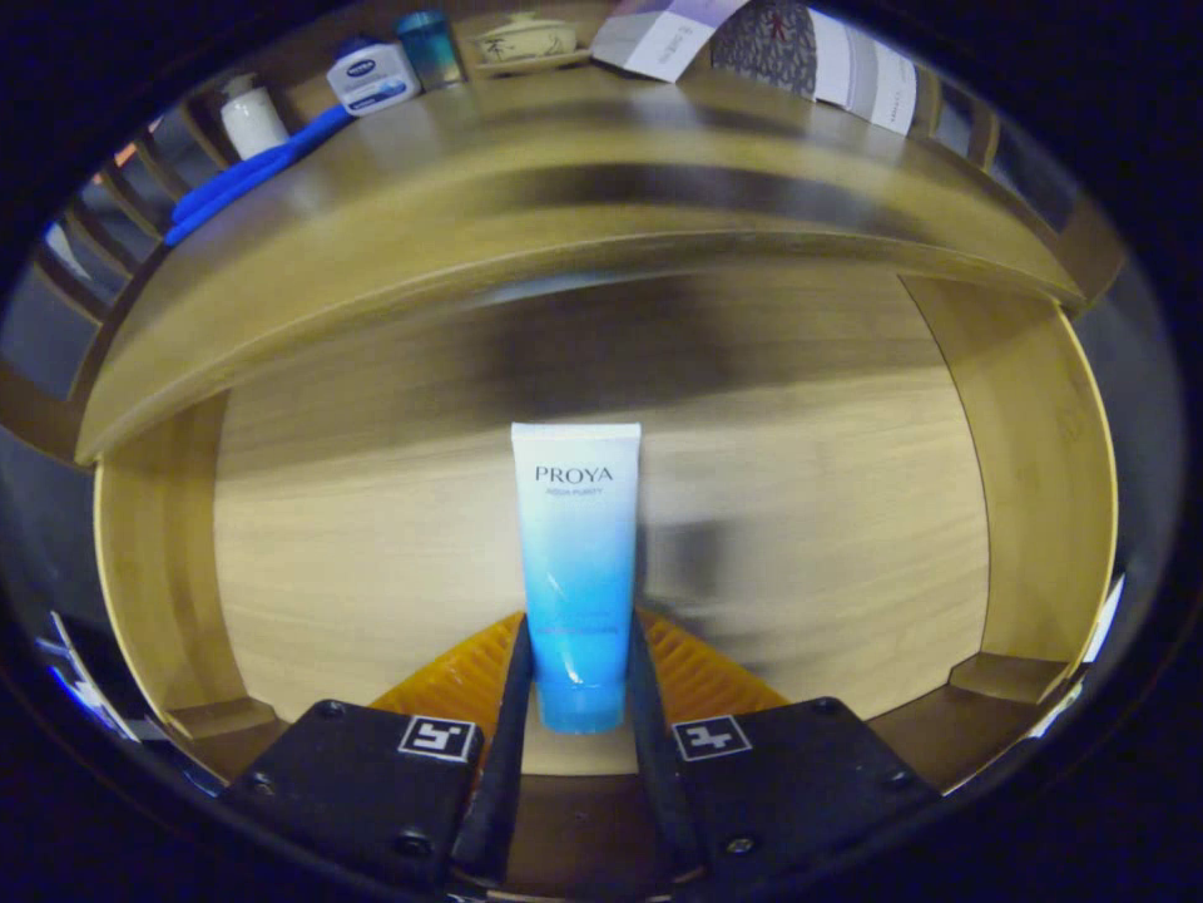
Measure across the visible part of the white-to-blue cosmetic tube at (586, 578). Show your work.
True span ≈ 3.5 cm
Endpoints: (523, 578), (634, 578)
Apparent span = 634 − 523 = 111 px
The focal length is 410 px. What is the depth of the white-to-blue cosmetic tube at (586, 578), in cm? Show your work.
Distance from the camera = focal length × true span ÷ apparent span = 410 × 3.5 ÷ 111 = 12.9 cm
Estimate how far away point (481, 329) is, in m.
0.205
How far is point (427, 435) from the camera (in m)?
0.188
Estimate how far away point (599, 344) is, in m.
0.193
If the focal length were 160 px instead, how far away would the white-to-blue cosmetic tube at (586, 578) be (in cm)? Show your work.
Distance from the camera = focal length × true span ÷ apparent span = 160 × 3.5 ÷ 111 = 5.0 cm
